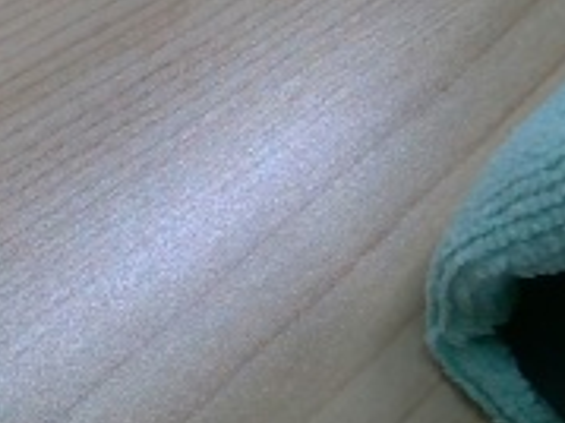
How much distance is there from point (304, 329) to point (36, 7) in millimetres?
71

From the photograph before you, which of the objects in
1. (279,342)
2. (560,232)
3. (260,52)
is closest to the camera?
(560,232)

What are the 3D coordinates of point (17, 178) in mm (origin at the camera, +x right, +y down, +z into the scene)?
(-41, -5, 100)

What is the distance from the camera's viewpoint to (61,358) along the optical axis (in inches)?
3.59

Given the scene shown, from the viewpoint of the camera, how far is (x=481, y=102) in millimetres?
125

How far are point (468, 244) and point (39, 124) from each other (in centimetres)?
6.5

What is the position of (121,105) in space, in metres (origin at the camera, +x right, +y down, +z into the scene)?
(-0.026, -0.017, 0.110)

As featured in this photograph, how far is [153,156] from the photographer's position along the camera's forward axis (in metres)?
0.107

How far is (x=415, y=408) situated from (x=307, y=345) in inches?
0.65

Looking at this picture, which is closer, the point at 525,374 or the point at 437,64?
the point at 525,374

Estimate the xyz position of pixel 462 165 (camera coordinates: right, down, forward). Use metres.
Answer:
(0.028, -0.007, 0.119)

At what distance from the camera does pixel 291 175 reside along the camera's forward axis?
0.111 metres

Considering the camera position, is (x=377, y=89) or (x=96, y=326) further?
(x=377, y=89)

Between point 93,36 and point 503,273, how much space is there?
0.242 feet

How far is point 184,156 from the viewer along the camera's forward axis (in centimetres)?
10.9

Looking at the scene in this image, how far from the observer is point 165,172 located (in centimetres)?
10.7

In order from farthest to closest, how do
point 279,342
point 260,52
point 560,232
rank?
point 260,52
point 279,342
point 560,232

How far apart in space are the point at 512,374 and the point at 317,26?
0.065 meters

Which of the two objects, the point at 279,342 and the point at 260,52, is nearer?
the point at 279,342

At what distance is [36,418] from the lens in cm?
8.7

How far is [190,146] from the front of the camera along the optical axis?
0.359 ft

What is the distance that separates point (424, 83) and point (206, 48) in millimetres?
37

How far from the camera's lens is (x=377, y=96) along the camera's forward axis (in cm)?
12.1
